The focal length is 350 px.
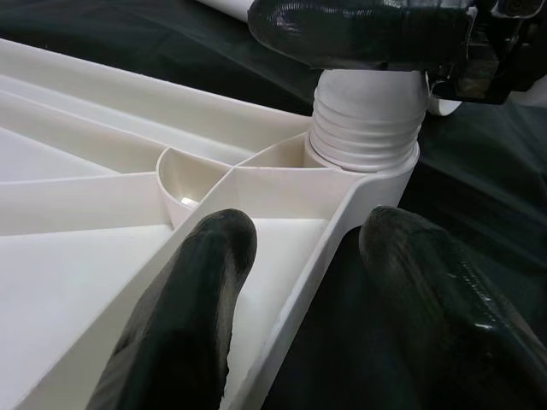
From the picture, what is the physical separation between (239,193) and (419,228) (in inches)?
4.31

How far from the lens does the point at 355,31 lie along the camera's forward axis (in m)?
0.092

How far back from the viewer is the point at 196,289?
0.205ft

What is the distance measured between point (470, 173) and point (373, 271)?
171 mm

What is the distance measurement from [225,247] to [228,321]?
0.050 ft

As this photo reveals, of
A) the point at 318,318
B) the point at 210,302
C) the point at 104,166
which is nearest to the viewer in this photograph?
the point at 210,302

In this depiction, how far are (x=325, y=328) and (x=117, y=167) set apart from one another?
15.4cm

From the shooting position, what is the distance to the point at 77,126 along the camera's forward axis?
0.209 m

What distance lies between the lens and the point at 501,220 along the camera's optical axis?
0.199m

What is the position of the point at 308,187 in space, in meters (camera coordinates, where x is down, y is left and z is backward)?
(-0.008, -0.016, -0.167)

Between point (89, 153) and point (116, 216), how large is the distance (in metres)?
0.065

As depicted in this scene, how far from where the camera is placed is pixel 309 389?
135mm

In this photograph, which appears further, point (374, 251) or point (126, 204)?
point (126, 204)

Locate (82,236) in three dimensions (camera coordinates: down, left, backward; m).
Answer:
(0.017, 0.099, -0.178)

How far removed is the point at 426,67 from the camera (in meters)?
0.108

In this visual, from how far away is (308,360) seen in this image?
0.466 ft

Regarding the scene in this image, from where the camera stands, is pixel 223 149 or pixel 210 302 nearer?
pixel 210 302

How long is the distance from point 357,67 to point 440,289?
2.80 inches

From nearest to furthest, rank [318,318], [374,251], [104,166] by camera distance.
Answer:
[374,251], [318,318], [104,166]

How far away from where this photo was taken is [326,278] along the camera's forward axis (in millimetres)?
170

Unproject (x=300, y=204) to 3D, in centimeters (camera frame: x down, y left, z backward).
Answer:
(0.0, -1.2, -17.4)

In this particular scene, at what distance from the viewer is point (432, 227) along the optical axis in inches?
3.08

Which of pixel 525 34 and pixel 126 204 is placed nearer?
pixel 525 34
